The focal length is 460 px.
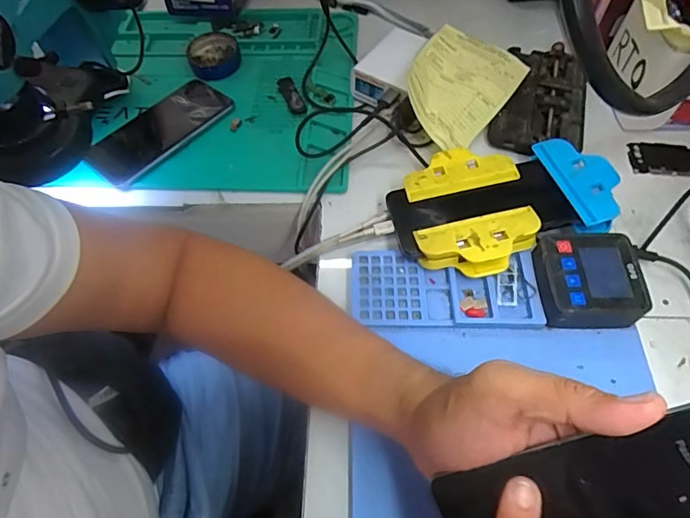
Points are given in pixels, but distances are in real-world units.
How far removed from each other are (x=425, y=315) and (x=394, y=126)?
0.207m

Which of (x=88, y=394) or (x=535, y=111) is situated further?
(x=535, y=111)

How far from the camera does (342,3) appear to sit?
0.614m

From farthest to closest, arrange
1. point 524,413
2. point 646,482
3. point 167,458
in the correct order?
point 167,458, point 646,482, point 524,413

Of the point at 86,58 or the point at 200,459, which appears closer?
the point at 86,58

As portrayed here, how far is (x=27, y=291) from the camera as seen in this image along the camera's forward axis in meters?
0.254

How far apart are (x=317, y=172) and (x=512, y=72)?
0.232 meters

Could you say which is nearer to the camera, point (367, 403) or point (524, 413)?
point (524, 413)

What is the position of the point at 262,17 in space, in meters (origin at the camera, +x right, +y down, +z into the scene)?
(-0.110, -0.318, 0.598)

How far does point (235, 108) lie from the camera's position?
1.682ft

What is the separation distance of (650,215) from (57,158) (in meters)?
0.521

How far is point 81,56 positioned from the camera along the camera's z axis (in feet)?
1.351

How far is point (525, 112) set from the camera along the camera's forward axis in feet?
1.589

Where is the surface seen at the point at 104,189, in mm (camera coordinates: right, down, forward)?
(-250, -72, 462)

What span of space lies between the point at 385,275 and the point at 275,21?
0.407m

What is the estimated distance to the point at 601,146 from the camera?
475 mm

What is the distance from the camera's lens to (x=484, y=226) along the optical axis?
38.3cm

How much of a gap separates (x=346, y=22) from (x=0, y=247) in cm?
50.5

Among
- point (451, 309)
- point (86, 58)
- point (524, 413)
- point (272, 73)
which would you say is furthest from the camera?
point (272, 73)

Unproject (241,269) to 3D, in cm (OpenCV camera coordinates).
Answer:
(-8.0, 0.8, 35.0)

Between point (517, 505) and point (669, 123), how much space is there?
0.436 metres

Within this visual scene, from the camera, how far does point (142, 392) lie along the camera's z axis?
463 mm

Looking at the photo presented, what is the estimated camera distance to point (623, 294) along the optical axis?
0.350m
